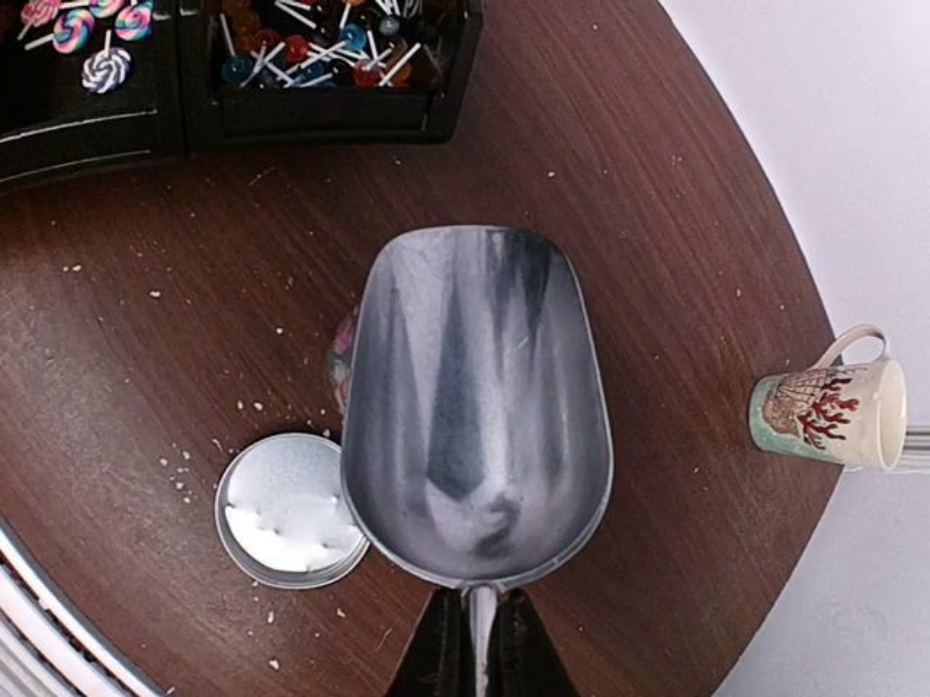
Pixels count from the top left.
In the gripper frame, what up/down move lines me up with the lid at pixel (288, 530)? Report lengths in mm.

Move the gripper 103 mm down.

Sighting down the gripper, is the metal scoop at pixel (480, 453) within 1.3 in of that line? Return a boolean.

True

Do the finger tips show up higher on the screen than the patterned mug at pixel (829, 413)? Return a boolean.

False.

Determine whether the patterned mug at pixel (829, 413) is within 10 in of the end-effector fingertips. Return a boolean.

False

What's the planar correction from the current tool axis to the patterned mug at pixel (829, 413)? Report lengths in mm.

Go 291 mm right and 97 mm down.

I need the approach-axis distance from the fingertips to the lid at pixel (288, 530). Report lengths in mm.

Around 119 mm to go.

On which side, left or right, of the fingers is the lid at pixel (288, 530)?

Left, no doubt.

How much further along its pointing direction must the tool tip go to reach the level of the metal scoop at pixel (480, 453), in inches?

Around 1.3 in forward.

